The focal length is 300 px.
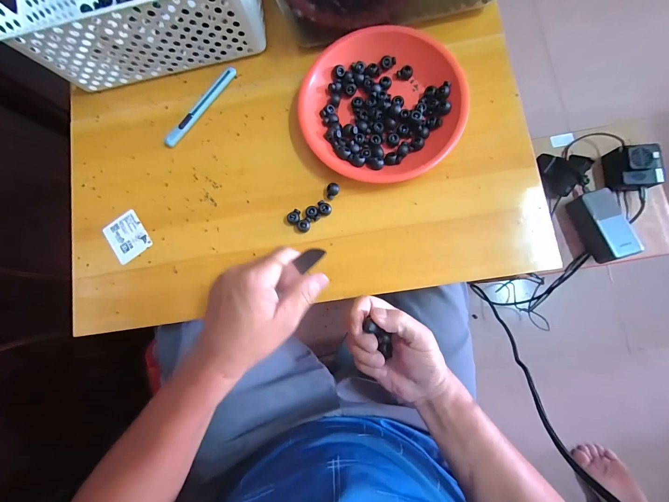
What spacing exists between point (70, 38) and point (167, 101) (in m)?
0.108

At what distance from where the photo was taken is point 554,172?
60.0cm

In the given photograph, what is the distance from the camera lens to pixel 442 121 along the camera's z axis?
1.196ft

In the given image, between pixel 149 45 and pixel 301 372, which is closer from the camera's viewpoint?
pixel 149 45

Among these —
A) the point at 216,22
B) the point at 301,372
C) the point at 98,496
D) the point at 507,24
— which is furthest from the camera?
the point at 507,24

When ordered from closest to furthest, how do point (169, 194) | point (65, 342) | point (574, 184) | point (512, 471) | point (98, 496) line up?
point (98, 496)
point (512, 471)
point (169, 194)
point (65, 342)
point (574, 184)

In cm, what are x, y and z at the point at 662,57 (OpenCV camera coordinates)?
(108.6, -64.0, 100.7)

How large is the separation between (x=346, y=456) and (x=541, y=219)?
13.11 inches

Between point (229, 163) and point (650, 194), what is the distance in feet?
2.551

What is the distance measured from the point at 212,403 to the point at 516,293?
777mm

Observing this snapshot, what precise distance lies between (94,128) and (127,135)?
5.0 cm

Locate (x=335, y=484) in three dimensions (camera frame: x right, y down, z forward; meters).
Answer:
(0.001, 0.209, 0.273)

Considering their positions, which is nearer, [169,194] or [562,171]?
[169,194]

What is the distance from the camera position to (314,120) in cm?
37.8

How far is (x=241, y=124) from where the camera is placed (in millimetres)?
406

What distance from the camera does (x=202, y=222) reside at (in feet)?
1.286

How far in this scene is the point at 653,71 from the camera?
1.021m

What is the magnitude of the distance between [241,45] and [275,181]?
0.600 feet

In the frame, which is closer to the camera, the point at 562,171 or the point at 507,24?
the point at 562,171

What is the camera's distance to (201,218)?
0.393 m

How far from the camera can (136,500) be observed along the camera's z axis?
0.258 m

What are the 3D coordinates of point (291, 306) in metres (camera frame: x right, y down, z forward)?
(-0.040, 0.052, 0.286)

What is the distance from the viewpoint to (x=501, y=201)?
35.8 centimetres
